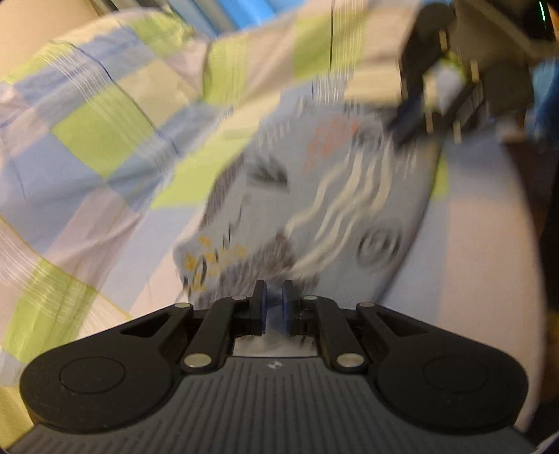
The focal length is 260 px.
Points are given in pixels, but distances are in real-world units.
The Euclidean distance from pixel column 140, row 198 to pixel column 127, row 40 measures 38.9 cm.
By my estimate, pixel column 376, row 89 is 32.6 cm from the camera.
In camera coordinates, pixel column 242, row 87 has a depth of 54.2 cm.
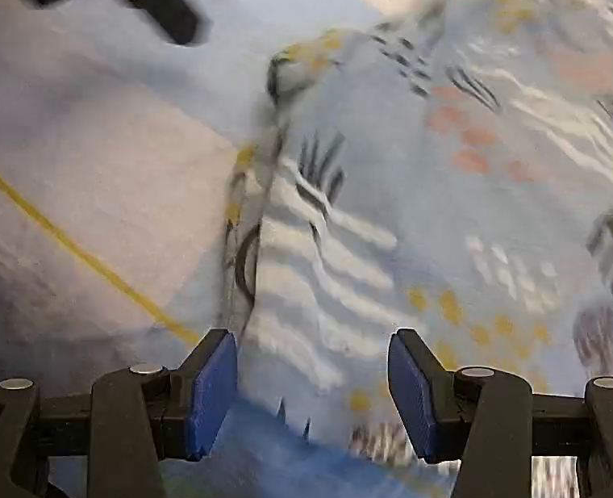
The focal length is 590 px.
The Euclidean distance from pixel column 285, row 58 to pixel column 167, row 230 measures 8.9 cm.
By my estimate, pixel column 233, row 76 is 25.2 cm from the camera.
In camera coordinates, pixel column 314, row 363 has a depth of 20.3 cm.
